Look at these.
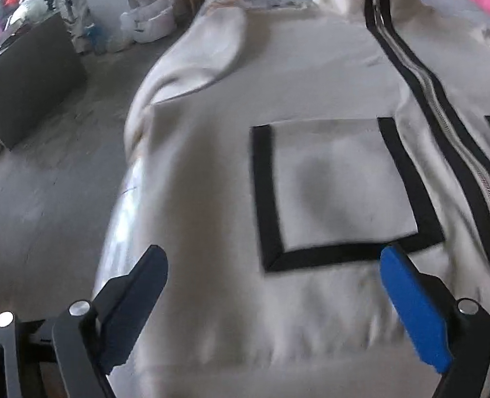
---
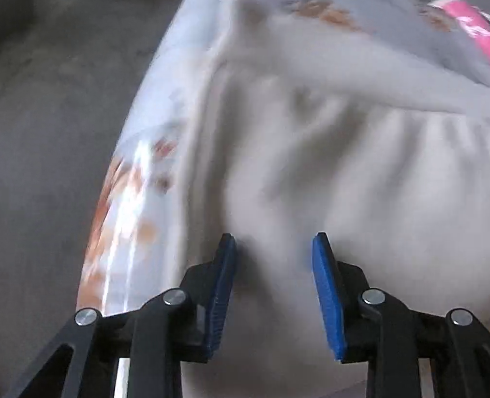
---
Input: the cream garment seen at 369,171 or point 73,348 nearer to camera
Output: point 73,348
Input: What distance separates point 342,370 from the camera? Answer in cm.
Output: 11
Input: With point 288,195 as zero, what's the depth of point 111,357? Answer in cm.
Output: -7
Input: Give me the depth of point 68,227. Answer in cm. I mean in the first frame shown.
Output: 79
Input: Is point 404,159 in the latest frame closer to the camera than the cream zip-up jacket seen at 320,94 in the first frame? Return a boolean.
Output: True
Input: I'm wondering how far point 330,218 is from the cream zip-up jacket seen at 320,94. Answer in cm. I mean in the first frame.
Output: 11
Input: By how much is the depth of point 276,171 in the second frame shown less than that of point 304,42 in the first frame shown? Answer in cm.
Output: 12
